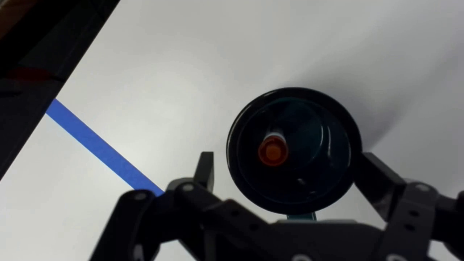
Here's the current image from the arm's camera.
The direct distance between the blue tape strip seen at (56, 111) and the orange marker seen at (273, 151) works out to 28.8 centimeters.
